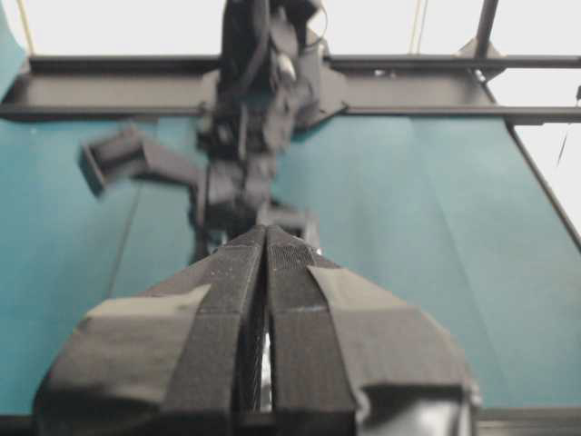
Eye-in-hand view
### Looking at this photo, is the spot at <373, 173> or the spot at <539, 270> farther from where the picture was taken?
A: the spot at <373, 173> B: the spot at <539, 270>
A: the spot at <373, 173>

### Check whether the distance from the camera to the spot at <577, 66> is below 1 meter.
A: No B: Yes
B: Yes

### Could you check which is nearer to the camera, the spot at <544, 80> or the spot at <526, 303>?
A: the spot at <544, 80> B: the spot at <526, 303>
B: the spot at <526, 303>

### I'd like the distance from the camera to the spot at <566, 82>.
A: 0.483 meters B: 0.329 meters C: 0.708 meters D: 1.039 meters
C: 0.708 meters

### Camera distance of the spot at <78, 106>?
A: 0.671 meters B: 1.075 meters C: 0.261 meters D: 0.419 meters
A: 0.671 meters

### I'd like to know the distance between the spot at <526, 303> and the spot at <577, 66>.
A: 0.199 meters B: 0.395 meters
B: 0.395 meters

